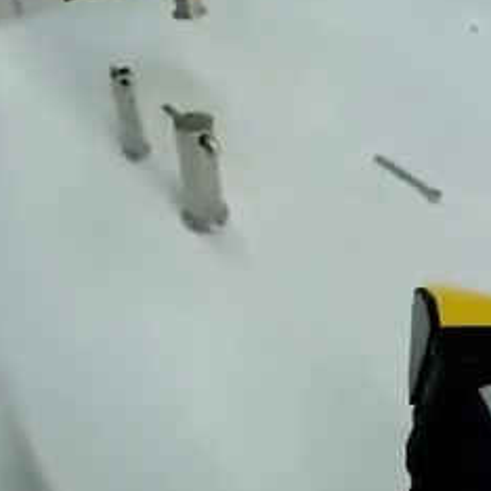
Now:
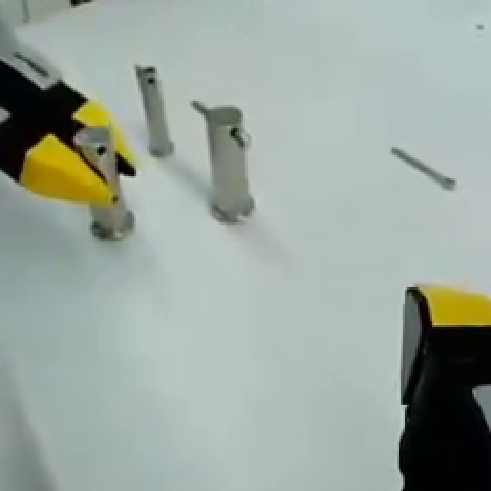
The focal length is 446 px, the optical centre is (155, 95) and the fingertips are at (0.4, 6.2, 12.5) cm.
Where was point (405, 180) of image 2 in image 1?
[388, 189]
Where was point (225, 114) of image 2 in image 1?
[195, 120]
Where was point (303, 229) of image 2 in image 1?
[280, 238]
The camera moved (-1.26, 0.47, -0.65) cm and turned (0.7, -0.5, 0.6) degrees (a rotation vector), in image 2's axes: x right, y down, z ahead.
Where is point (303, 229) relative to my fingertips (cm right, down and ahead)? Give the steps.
In image 1: (280, 238)
Lens distortion: too large to triangulate
Estimated depth ~ 22.7 cm
Right of the camera ~ 8.1 cm
Down from the camera ~ 7.3 cm
From the fingertips = (right, down, depth) - fingertips = (8.1, 7.3, 22.7) - (0.4, 6.2, 12.5) = (7.7, 1.1, 10.2) cm
Between the fingers? no
